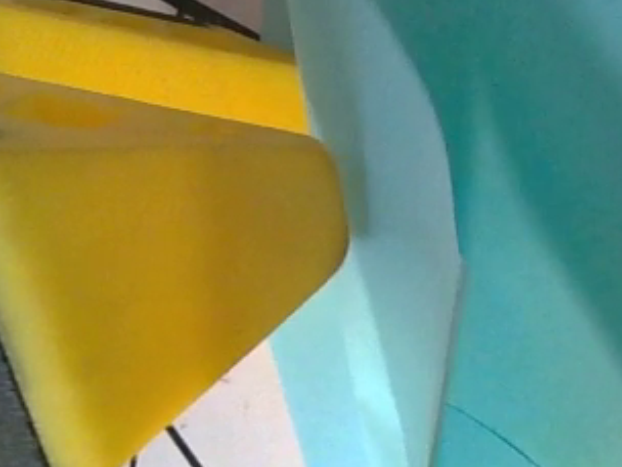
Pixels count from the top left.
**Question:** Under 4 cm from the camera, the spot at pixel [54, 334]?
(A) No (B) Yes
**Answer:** (A)

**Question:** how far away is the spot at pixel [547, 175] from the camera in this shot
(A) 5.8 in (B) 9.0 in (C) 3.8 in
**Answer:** (C)

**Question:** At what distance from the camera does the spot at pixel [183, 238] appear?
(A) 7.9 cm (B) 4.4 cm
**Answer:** (A)

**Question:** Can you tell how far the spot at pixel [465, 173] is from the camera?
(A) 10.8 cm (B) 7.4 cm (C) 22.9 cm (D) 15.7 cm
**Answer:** (A)

